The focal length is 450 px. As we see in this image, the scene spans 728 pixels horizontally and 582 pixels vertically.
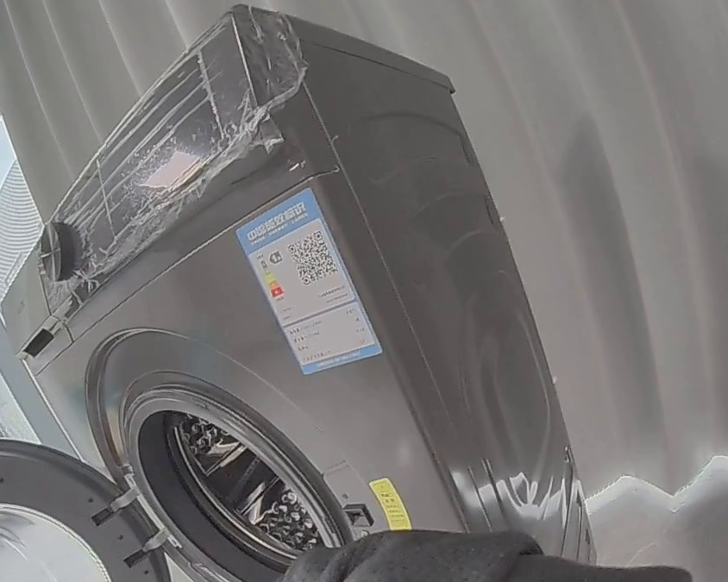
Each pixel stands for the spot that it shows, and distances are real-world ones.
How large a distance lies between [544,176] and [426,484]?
0.636 metres

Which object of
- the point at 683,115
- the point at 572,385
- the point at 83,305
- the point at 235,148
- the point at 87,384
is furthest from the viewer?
the point at 572,385

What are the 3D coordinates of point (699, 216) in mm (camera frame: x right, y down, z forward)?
(560, -152, 656)

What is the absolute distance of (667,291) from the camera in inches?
26.23

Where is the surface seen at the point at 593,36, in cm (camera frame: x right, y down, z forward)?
(33.8, -40.6, 61.6)

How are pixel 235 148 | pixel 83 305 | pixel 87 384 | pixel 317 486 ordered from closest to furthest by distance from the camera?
pixel 235 148 → pixel 317 486 → pixel 83 305 → pixel 87 384

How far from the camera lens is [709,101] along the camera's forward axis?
0.569 meters

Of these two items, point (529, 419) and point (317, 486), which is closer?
point (317, 486)

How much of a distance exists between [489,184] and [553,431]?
410 mm

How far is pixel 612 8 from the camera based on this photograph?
2.059ft

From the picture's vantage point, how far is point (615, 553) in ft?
2.142

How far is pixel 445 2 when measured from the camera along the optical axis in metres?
0.713

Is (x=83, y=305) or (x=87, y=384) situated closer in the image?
(x=83, y=305)

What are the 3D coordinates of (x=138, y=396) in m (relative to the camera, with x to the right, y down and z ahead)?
(-0.248, 0.106, 0.451)

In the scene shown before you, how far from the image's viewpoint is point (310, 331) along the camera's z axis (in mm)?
296

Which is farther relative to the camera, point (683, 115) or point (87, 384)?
point (683, 115)

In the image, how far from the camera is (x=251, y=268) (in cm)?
30.3

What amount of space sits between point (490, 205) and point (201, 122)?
0.395 metres

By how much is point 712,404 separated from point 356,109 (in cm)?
85.6

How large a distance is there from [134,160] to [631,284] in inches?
27.63

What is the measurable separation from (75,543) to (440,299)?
0.577 meters

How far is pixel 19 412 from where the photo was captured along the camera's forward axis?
8.242 ft

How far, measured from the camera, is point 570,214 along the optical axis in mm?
746
